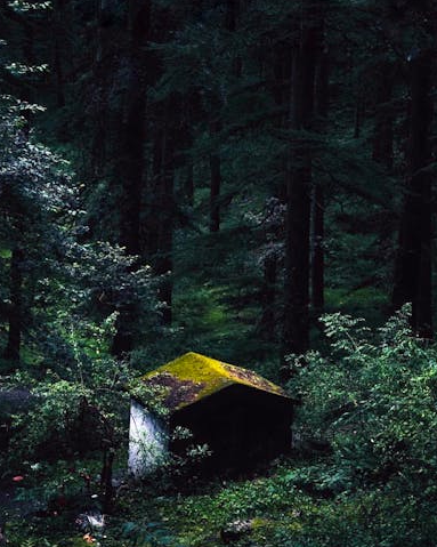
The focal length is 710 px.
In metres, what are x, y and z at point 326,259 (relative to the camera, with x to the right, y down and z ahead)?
(4.40, -0.56, 28.97)

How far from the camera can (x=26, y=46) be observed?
23.6 m

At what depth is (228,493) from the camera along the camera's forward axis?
10073mm

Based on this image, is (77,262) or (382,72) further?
(382,72)

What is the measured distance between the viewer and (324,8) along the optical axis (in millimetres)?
13909

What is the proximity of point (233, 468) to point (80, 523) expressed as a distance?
276 centimetres

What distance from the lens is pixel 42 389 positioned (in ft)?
31.5

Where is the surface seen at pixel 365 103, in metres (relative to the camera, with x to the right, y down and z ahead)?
(5.25, -6.06, 25.21)

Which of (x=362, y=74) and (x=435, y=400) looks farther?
(x=362, y=74)

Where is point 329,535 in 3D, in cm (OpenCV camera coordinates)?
(109, 257, 715)

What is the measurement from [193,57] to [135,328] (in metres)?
6.17

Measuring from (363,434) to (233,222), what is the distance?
2774 centimetres

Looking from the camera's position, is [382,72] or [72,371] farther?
[382,72]

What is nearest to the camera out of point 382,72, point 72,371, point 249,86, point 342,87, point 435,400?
point 435,400

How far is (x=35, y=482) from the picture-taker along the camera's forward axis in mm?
12347

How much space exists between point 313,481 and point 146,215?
41.7ft

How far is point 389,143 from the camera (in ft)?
86.4

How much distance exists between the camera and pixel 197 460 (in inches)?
419

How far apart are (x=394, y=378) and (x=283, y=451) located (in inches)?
158

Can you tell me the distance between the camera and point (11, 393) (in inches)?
721

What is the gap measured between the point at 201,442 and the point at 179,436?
33.6 inches

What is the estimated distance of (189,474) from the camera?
10.8 meters

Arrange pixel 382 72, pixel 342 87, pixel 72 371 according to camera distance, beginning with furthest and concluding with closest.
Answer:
pixel 342 87, pixel 382 72, pixel 72 371
